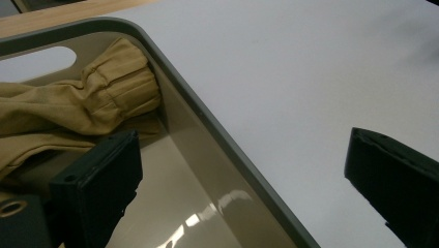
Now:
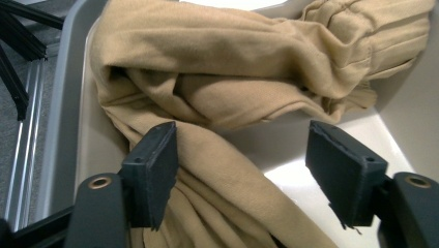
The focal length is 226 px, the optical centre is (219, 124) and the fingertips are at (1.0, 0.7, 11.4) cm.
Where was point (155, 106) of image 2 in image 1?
out of view
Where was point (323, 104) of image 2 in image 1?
[93, 140]
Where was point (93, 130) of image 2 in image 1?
out of view
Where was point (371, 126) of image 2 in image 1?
[164, 145]
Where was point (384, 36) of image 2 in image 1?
[117, 87]
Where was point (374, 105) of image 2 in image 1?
[165, 129]
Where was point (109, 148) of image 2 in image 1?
out of view
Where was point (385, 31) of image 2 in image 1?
[117, 83]
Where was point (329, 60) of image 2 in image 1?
[81, 109]
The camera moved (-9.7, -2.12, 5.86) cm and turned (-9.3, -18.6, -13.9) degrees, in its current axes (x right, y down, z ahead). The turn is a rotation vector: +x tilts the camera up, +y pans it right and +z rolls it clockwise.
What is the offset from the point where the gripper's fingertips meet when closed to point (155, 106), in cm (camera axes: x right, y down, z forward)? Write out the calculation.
Same point in image 1: out of view, so can't triangulate
Estimated depth ≈ 12.2 cm
Right of the camera = (x - centre x) × depth / focal length = (155 - 219) × 12.2 / 226 = -3.5 cm
Down from the camera = (y - centre y) × depth / focal length = (106 - 124) × 12.2 / 226 = -1.0 cm
Offset = (right, down, depth) - fingertips = (-3.5, -1.0, 12.2) - (1.0, 0.7, 11.4) = (-4.5, -1.7, 0.8) cm
Between the fingers? maybe
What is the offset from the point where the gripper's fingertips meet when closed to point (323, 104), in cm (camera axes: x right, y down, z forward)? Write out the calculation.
Same point in image 1: (93, 140)
Lens distortion: small
With the camera's turn undone = (93, 140) rotated by (9.3, 18.6, 13.9) degrees = (180, 84)
Parallax in x = 180 - 323 = -143 px
Pixels from centre = 180 - 219 = -39 px
Depth = (focal length × move right - pixels from centre × move ahead) / parallax = (226 × (-9.7) - (-39) × 5.86) / (-143) = (-2192.2 - (-228.54)) / (-143) = -1963.66 / (-143) = 13.7 cm
Right of the camera = (x - centre x) × depth / focal length = (323 - 219) × 13.7 / 226 = 6.3 cm
Down from the camera = (y - centre y) × depth / focal length = (104 - 124) × 13.7 / 226 = -1.2 cm
Offset = (right, down, depth) - fingertips = (6.3, -1.2, 13.7) - (1.0, 0.7, 11.4) = (5.3, -1.9, 2.3) cm
Between the fingers? no
